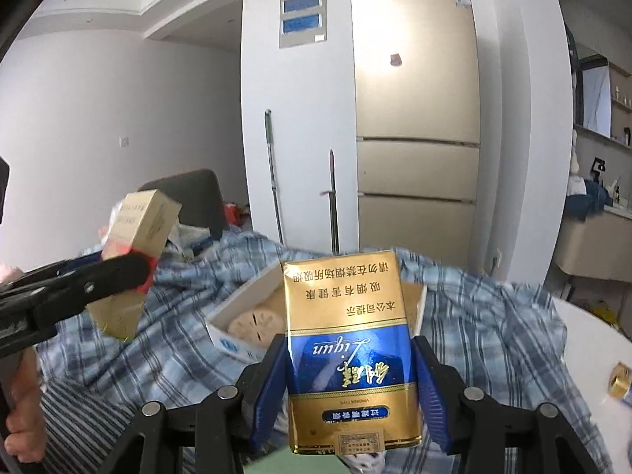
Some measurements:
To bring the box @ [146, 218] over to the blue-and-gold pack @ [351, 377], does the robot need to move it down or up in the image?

down

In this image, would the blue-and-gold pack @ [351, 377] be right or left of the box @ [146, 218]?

right

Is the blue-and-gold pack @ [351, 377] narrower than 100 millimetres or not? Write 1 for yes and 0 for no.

1

